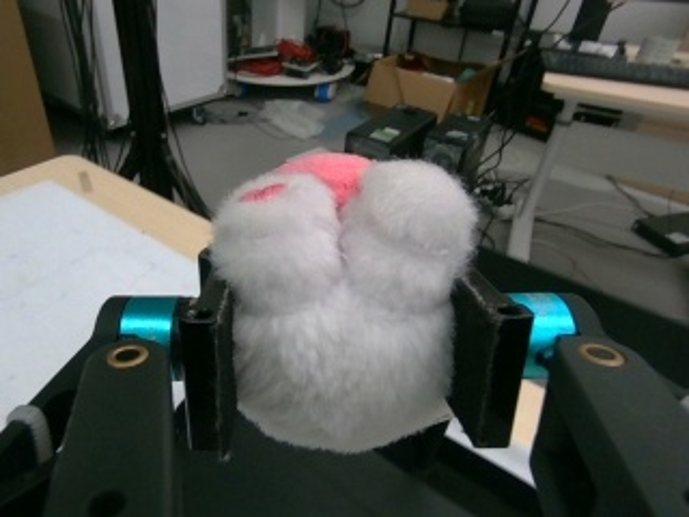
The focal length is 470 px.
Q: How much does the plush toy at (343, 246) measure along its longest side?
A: Roughly 63 mm.
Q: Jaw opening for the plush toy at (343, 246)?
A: Roughly 42 mm.
